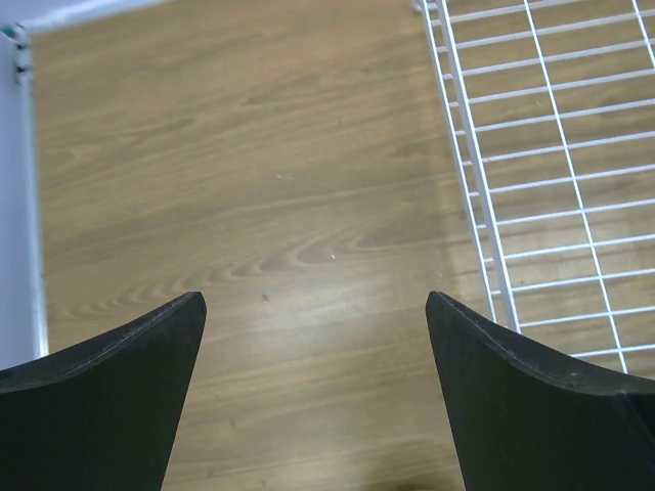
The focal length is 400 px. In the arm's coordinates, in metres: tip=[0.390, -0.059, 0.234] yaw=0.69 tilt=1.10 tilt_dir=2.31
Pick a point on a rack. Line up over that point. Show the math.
Rack: at (554, 147)
Where the gripper would land: (347, 325)
Offset right in the image ≈ 0.191 m
Offset up in the image ≈ 0.156 m
Image right, in the arm's axes = (cos(yaw), sin(yaw)) = (cos(0.69), sin(0.69)) = (0.771, 0.637)
Image up, in the arm's axes = (-sin(yaw), cos(yaw)) = (-0.637, 0.771)
Move = offset right * image right + offset up * image up = 0.191 * (0.771, 0.637) + 0.156 * (-0.637, 0.771) = (0.048, 0.242) m
Target = tip + move = (0.390, -0.059) + (0.048, 0.242) = (0.438, 0.183) m
Length of the move = sqrt(0.048^2 + 0.242^2) = 0.247 m
Lined up already (within 0.02 m)? 0.247 >= 0.02, so no
